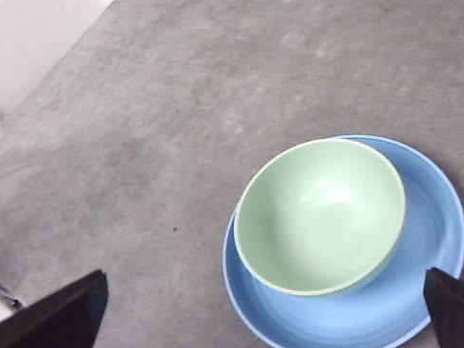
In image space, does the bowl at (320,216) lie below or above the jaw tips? above
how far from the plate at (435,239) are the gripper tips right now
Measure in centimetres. 25.1
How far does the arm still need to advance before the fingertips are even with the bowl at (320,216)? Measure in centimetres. 24.7
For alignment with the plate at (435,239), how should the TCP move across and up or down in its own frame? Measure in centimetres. 13.1 right, 9.3 down
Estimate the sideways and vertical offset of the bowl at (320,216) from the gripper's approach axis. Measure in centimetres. 4.9 right, 10.1 down
